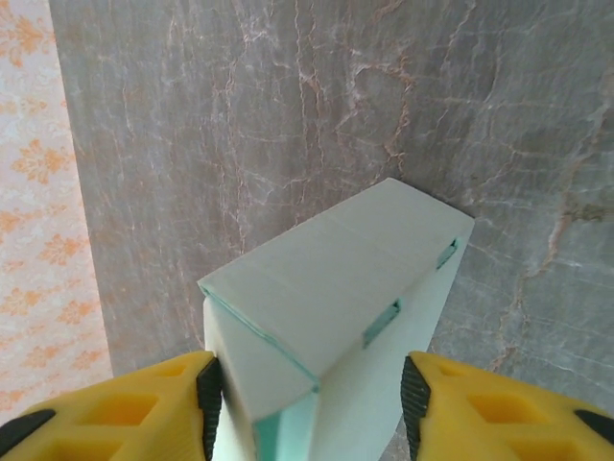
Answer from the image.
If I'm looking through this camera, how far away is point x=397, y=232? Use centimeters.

About 12.9 cm.

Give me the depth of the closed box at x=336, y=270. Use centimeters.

About 10.8 cm.

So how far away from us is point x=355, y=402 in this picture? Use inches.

About 4.3 in.

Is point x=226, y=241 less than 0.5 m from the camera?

Yes.

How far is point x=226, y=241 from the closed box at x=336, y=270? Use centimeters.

About 18.5 cm.

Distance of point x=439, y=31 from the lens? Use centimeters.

About 13.3 cm.

